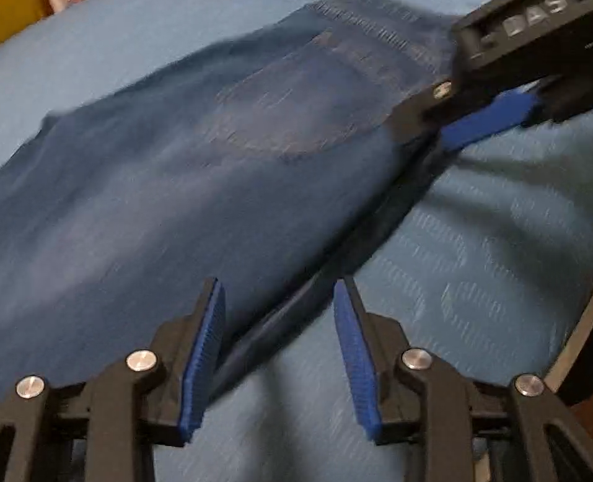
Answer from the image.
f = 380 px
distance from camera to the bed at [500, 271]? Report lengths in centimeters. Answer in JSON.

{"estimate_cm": 15.4}

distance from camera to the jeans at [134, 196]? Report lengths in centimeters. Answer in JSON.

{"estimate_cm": 21.2}

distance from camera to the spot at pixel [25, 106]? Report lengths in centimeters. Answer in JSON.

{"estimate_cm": 40.7}

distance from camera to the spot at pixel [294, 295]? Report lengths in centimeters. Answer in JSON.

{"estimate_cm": 16.3}

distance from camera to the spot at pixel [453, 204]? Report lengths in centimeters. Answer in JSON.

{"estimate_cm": 18.2}

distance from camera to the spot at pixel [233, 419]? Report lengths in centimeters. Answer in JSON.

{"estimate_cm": 13.2}

